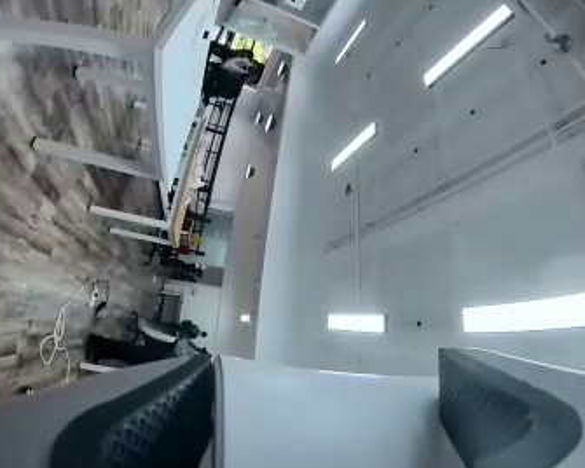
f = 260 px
Input: Would you say pixel (557, 294) or pixel (110, 322) is farther from the camera?
Output: pixel (110, 322)
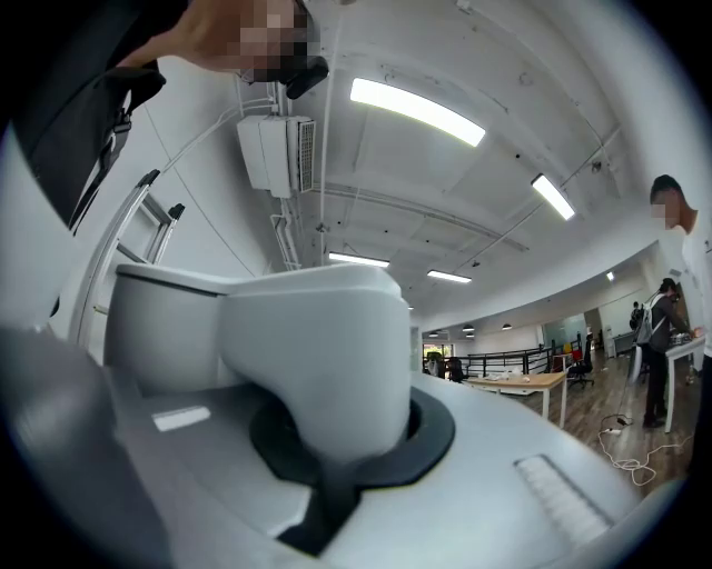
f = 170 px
Input: Would you say pixel (437, 309) or pixel (346, 175) is farther from the camera?
Output: pixel (437, 309)
